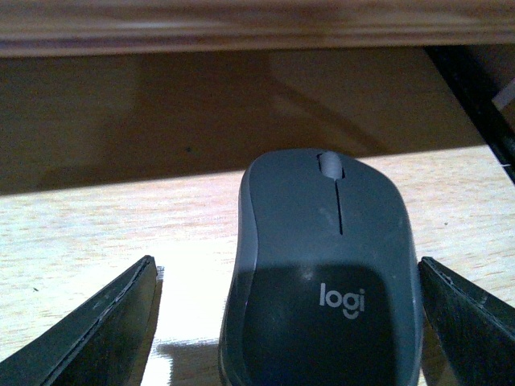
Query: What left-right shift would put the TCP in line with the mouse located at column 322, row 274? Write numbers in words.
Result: right by ten millimetres
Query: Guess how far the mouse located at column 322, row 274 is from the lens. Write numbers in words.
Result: eighty-eight millimetres
